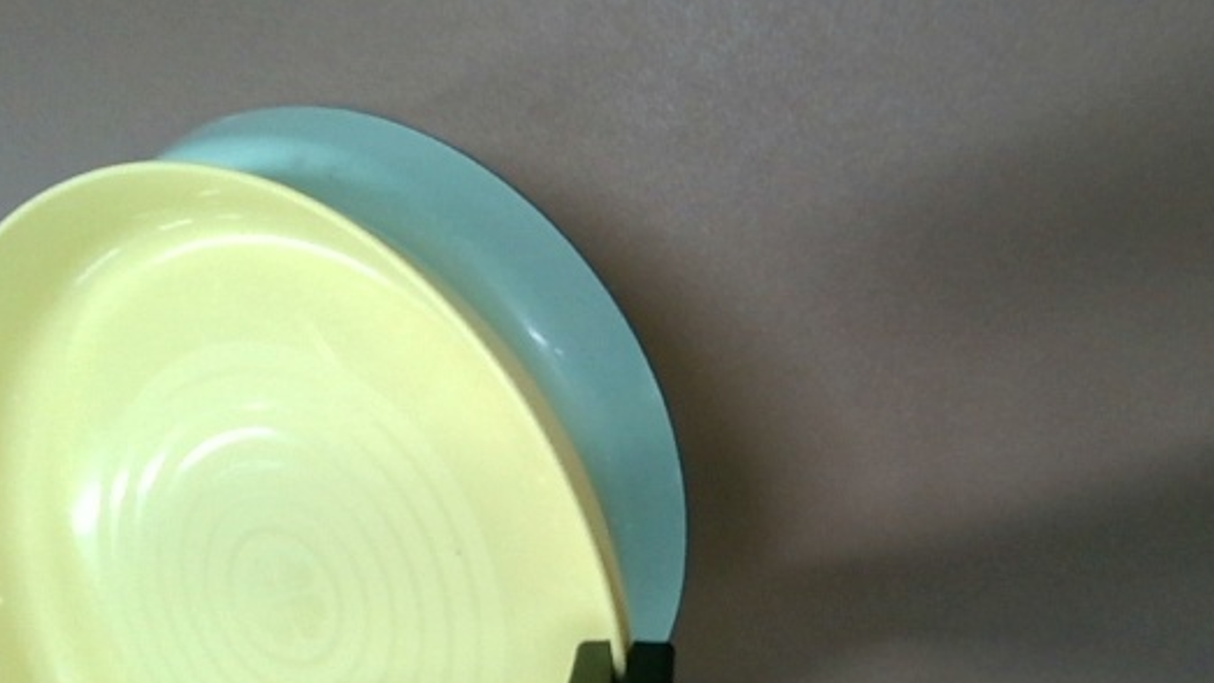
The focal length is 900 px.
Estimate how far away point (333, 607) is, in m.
0.193
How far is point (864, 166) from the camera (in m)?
0.166
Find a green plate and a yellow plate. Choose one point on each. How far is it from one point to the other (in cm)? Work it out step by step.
Green plate: at (553, 326), depth ≈ 18.2 cm
Yellow plate: at (268, 556), depth ≈ 19.5 cm
Gap across the image ≈ 8.1 cm
Depth gap = 19.5 - 18.2 = 1.3 cm
Distance = √(gap across the image² + depth gap²) = √(8.1² + 1.3²) = 8.2 cm
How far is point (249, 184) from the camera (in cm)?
15.8
